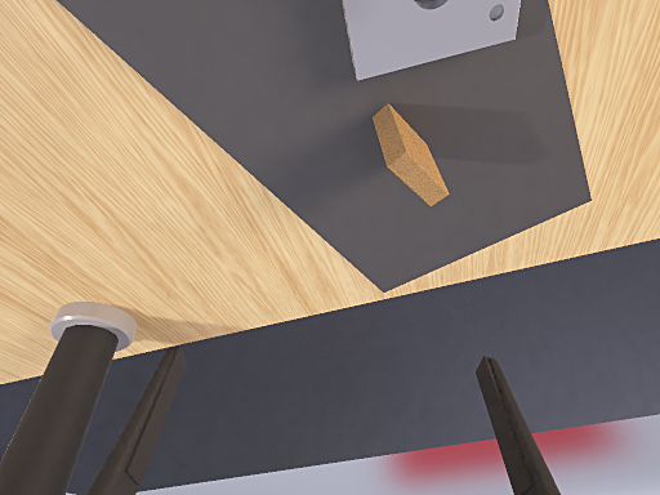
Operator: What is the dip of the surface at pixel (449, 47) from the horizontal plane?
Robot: About 0°
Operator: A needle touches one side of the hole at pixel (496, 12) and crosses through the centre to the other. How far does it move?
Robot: About 9 mm
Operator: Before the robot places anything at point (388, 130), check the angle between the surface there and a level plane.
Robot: About 90°
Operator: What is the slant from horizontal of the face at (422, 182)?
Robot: About 0°
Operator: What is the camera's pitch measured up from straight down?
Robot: About 48°
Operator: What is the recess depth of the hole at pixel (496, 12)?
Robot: About 4 mm
